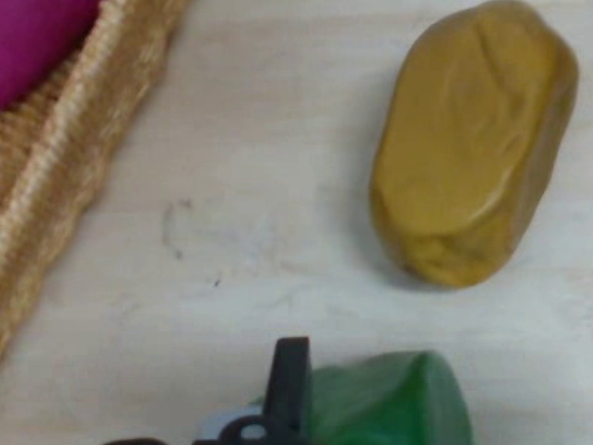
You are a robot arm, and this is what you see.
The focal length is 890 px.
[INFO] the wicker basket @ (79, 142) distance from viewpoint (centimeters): 27.4
